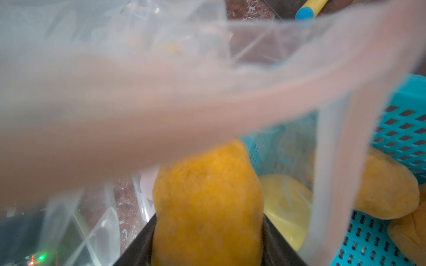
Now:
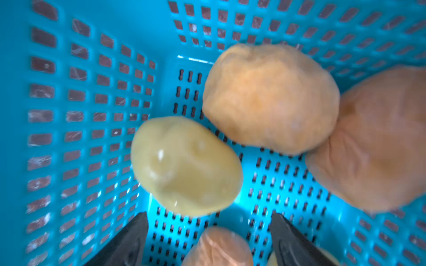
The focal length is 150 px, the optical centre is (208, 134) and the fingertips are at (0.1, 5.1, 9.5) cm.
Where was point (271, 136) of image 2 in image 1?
[372, 200]
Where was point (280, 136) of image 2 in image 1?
[379, 200]
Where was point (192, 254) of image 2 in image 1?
out of view
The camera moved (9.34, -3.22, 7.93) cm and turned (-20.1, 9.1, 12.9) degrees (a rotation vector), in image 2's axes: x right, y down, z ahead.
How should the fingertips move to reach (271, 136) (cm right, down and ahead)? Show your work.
In image 1: (372, 200)
Lens distortion: small
Corrected for the turn = (372, 200) rotated by (20.1, -9.1, -12.9) degrees = (325, 111)
Parallax in x = 325 - 271 = 54 px
Pixels from centre = 325 - 208 = 117 px
Depth = (focal length × move right - pixels from centre × move ahead) / parallax = (150 × 9.34 - 117 × 7.93) / 54 = (1401 - 927.81) / 54 = 473.19 / 54 = 8.8 cm
Right of the camera = (x - centre x) × depth / focal length = (271 - 208) × 8.8 / 150 = 3.7 cm
Down from the camera = (y - centre y) × depth / focal length = (136 - 134) × 8.8 / 150 = 0.1 cm
From the fingertips = (right, down, depth) - fingertips = (3.7, 0.1, 8.8) - (0.1, 5.1, 9.5) = (3.6, -5.0, -0.7) cm
If I closed now, would that point be between the fingertips? no
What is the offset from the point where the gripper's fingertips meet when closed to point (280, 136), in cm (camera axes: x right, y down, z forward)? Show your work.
In image 1: (379, 200)
Lens distortion: small
Corrected for the turn = (379, 200) rotated by (20.1, -9.1, -12.9) degrees = (330, 109)
Parallax in x = 330 - 280 = 50 px
Pixels from centre = 330 - 208 = 122 px
Depth = (focal length × move right - pixels from centre × move ahead) / parallax = (150 × 9.34 - 122 × 7.93) / 50 = (1401 - 967.46) / 50 = 433.54 / 50 = 8.7 cm
Right of the camera = (x - centre x) × depth / focal length = (280 - 208) × 8.7 / 150 = 4.2 cm
Down from the camera = (y - centre y) × depth / focal length = (136 - 134) × 8.7 / 150 = 0.1 cm
From the fingertips = (right, down, depth) - fingertips = (4.2, 0.1, 8.7) - (0.1, 5.1, 9.5) = (4.1, -5.0, -0.8) cm
If I closed now, would that point be between the fingertips? no
